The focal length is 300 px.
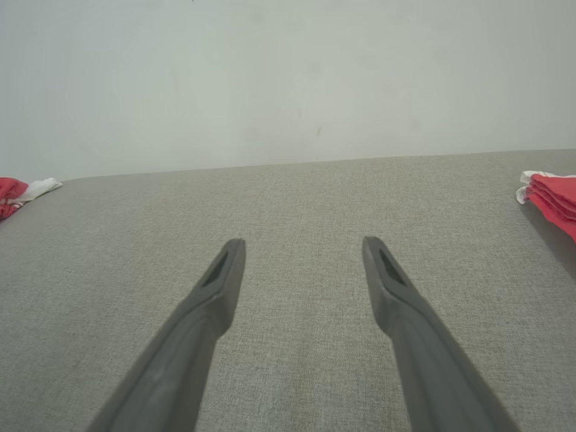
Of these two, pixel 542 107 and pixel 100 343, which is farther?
pixel 542 107

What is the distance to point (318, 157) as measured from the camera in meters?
0.619

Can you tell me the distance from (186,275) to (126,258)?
0.273 feet

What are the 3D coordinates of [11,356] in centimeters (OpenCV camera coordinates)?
(-23.0, 11.7, 24.2)

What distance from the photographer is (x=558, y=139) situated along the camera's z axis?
0.481 metres

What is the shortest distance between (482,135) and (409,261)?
0.425m

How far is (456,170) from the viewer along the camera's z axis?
0.352 metres

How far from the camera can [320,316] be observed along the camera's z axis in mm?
209

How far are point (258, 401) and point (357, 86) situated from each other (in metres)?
0.523

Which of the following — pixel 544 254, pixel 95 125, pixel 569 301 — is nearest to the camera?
pixel 569 301

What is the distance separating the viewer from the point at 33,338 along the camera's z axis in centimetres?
25.1

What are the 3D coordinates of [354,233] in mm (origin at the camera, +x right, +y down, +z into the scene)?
(63, 17, 275)

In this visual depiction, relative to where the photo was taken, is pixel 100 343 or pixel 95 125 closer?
pixel 100 343

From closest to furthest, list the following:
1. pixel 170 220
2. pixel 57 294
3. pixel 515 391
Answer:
1. pixel 515 391
2. pixel 57 294
3. pixel 170 220

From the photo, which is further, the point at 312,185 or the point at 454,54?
the point at 454,54

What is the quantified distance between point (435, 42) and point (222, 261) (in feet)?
1.784

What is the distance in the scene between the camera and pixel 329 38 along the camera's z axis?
509 millimetres

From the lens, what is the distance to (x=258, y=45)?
1.783 ft

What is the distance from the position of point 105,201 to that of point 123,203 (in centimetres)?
4.1

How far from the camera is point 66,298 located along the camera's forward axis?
281 mm

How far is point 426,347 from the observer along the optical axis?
64 millimetres

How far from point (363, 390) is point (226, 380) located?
0.293 ft

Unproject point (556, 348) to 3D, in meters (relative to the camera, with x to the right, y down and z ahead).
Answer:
(0.164, 0.081, 0.154)
